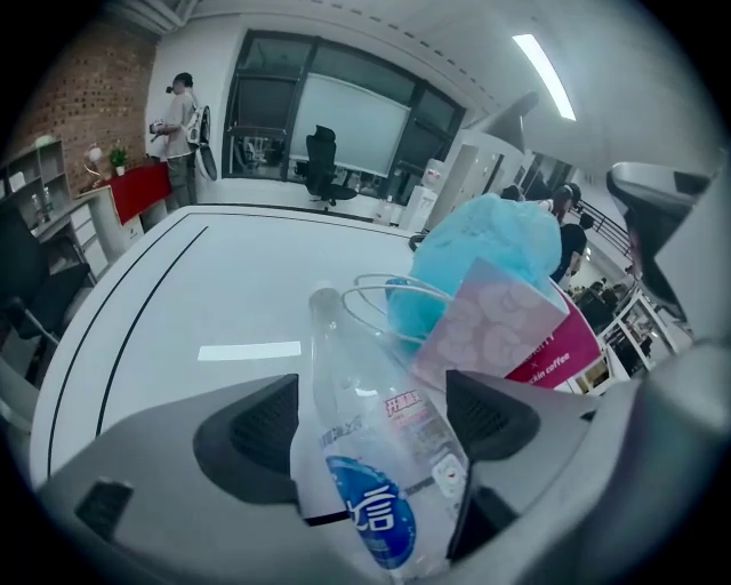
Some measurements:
**Give me the depth of the spot at <234, 266>. I need it in metres.**
0.17 m

**Pick the nearer of the spot at <260, 177> and the spot at <369, 181>.**
The spot at <260, 177>

**How much distance separates the camera from the spot at <406, 215> (metres)?**
2.70 m

**Would you say the spot at <335, 163> lies more than 0.9 m from where the camera is? True or false?**
True

**distance camera the spot at <312, 270>
I need it in metres.**
0.22 m

**distance camera the spot at <424, 143>
I need it in metres.**
2.33 m

**I'm wondering how far the spot at <335, 163> is from the spot at <406, 215>. I need it in metres.**
1.38 m

